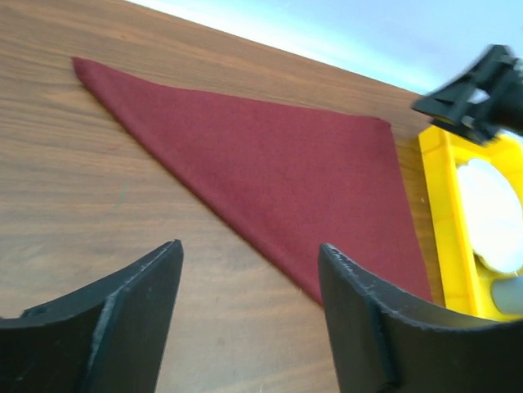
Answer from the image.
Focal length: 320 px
The approach depth from the fingertips to the cloth located at (x=297, y=178) is about 237mm.
Seen from the wrist camera, the cloth located at (x=297, y=178) is offset from the fingertips by 52mm right.
